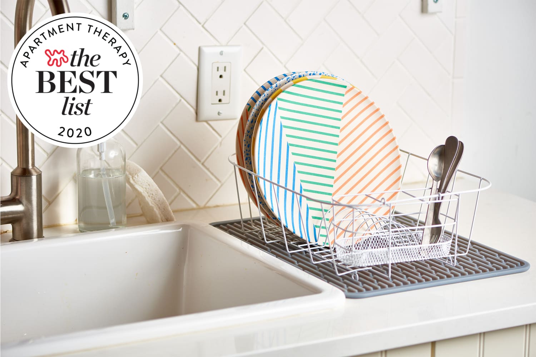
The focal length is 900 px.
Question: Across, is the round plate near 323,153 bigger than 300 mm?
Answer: no

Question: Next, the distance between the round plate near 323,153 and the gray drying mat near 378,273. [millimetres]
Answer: 230 mm

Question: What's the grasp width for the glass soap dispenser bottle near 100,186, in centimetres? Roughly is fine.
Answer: 7 cm

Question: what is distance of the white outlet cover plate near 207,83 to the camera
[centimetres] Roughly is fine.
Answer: 146 cm

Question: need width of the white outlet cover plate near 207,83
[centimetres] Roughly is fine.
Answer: 7 cm

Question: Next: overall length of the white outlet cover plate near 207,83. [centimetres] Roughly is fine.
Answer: 12 cm

